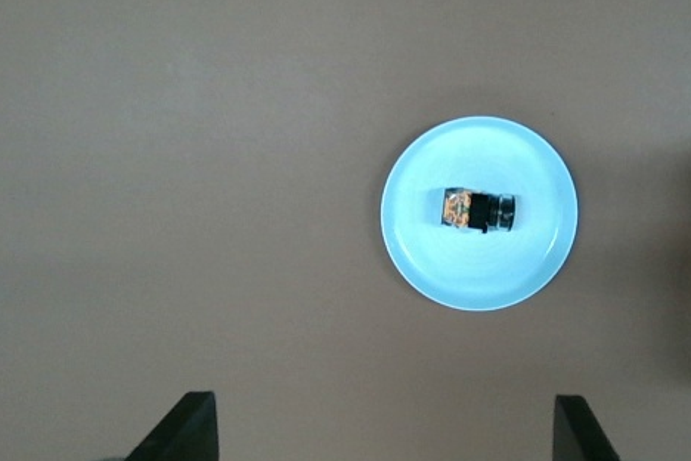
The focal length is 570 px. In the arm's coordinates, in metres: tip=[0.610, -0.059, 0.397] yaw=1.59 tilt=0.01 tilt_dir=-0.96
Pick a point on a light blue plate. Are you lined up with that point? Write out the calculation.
Light blue plate: at (467, 269)
Where the gripper would land: (414, 236)
Offset right in the image ≈ 0.051 m
Offset up in the image ≈ -0.035 m
Image right, in the arm's axes = (cos(yaw), sin(yaw)) = (cos(1.59), sin(1.59)) = (-0.019, 1.000)
Image up, in the arm's axes = (-sin(yaw), cos(yaw)) = (-1.000, -0.019)
Move = offset right × image right + offset up × image up = 0.051 × (-0.019, 1.000) + (-0.035) × (-1.000, -0.019) = (0.034, 0.052) m
Target = tip + move = (0.610, -0.059) + (0.034, 0.052) = (0.644, -0.007) m
Distance to move = √(0.034² + 0.052²) = 0.062 m
Lined up (within 0.02 m)? 0.062 ≥ 0.02, so no
